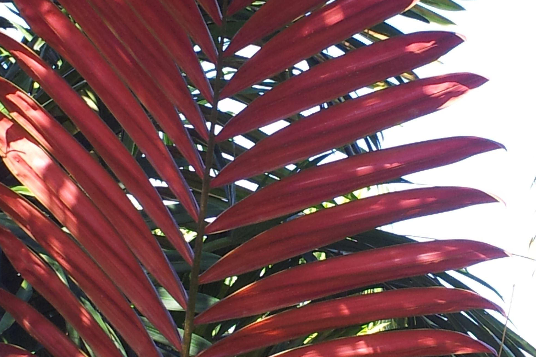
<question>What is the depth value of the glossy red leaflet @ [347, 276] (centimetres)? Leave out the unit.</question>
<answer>116.9</answer>
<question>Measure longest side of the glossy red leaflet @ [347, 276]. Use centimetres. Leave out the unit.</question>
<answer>35.4</answer>
